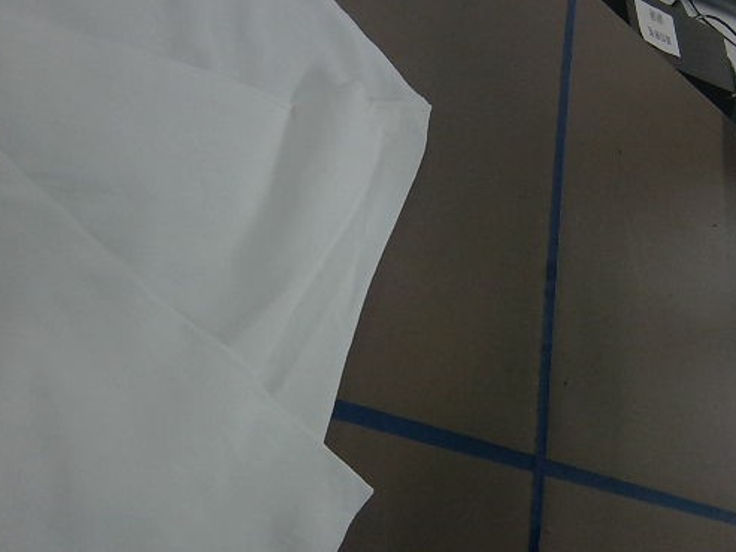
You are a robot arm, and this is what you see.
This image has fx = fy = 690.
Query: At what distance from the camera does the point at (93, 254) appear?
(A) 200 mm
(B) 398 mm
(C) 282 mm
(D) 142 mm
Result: C
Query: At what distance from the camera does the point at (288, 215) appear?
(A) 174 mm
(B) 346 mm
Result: B
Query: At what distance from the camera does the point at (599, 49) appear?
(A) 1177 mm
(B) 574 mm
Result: B
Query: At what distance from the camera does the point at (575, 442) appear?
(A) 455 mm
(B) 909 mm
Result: A
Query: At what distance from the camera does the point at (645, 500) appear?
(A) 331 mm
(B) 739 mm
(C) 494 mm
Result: C
